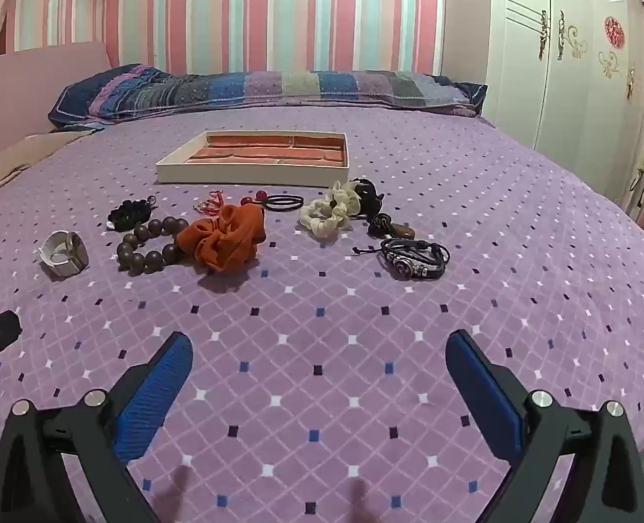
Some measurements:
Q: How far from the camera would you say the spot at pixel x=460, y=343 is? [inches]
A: About 4in from the camera.
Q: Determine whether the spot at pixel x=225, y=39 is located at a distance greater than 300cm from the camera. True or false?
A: False.
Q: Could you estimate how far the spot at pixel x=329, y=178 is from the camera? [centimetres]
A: Depth: 47cm.
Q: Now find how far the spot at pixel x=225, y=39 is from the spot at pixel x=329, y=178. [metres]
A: Roughly 1.73m.
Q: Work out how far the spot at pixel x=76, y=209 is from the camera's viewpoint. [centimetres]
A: 39cm or so.
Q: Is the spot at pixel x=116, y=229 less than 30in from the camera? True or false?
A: True.
